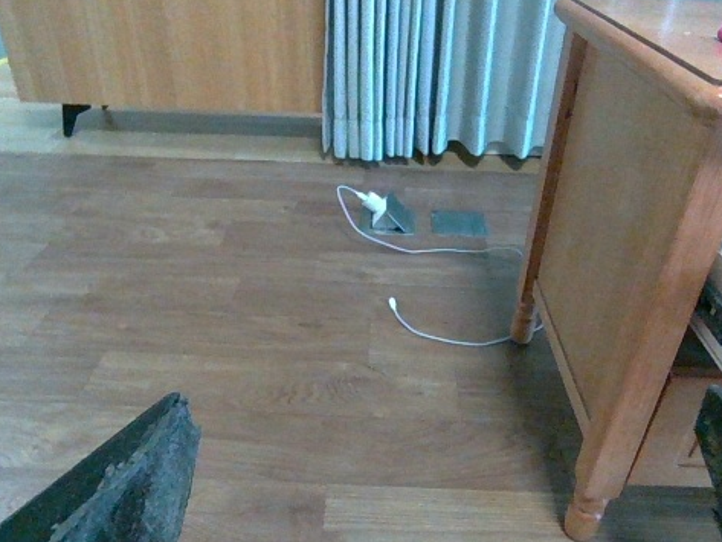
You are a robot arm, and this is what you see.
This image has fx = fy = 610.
[request] How far is the point at (493, 464) from the point at (440, 303)? Give it in inches. Roughly is fine. Just the number.
[reply] 15
[request] I'd like the distance from the camera to the point at (440, 303). Give it in inches. Roughly is fine. Just the number.
[reply] 43
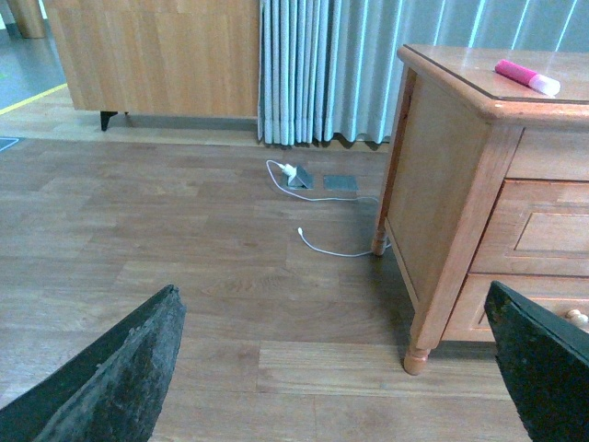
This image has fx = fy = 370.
[request] How far is the point at (343, 415) from the point at (202, 270)? Give it in inches. Roughly is fine. Just the number.
[reply] 19
[request] I'd like the distance from the camera to the point at (202, 270). Give it in inches. Roughly is fine. Just the number.
[reply] 37
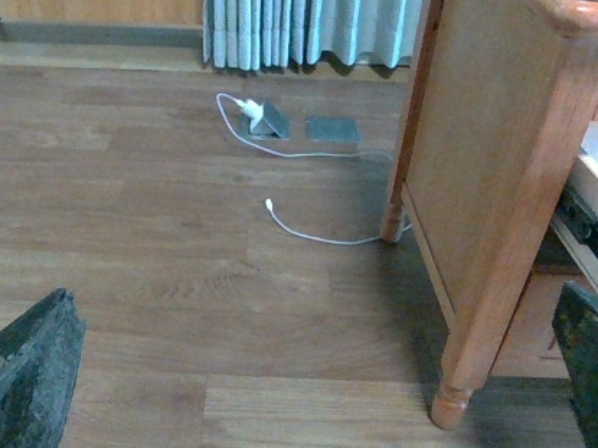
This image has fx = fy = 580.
[request] How far is the point at (133, 396) from the point at (342, 126)? Give it in inches. Roughly is fine. Just the number.
[reply] 34
[request] I'd like the distance from the camera to the point at (208, 35). Give it in inches. Roughly is fine. Just the number.
[reply] 60
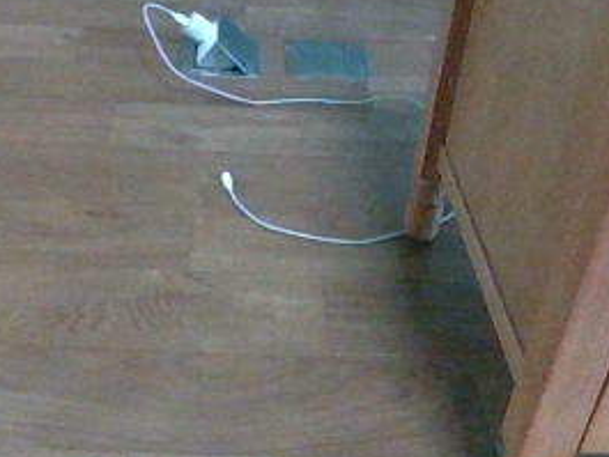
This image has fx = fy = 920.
[request] How far is the point at (189, 189) from the point at (228, 368)? Give it in inches. Roughly is fine. Just the number.
[reply] 11
[request] I'd like the distance from the camera to the point at (228, 368). Give it in inches. Roughly is fine. Just the number.
[reply] 33
